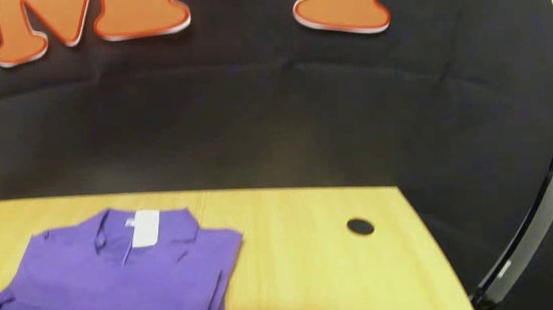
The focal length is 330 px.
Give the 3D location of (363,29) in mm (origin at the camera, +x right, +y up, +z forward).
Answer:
(155, 236, 479)

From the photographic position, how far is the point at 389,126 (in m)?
0.606

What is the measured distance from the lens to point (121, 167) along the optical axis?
0.595 metres

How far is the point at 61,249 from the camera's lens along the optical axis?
0.446m

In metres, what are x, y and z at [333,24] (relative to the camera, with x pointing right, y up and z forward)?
(0.104, 0.237, 0.471)

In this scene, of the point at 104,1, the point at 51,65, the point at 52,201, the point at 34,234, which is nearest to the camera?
the point at 104,1

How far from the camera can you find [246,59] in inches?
19.47

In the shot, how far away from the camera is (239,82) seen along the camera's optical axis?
519 millimetres

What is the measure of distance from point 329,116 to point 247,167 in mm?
199

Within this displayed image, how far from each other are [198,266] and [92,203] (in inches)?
13.59

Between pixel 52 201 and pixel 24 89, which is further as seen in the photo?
pixel 52 201

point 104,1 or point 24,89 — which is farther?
point 24,89

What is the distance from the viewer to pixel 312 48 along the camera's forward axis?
1.623 feet

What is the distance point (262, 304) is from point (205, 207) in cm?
28.5

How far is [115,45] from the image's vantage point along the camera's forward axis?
43.6cm

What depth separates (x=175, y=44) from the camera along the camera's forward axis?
0.457 meters

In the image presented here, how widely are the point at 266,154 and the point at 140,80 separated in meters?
0.281

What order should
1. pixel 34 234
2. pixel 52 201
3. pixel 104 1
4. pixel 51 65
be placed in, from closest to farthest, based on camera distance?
pixel 104 1 < pixel 51 65 < pixel 34 234 < pixel 52 201

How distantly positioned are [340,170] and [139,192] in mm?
437

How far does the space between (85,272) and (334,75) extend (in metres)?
0.552

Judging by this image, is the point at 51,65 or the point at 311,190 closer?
the point at 51,65

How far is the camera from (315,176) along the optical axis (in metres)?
0.677

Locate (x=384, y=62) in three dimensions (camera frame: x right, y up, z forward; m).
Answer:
(0.196, 0.188, 0.520)
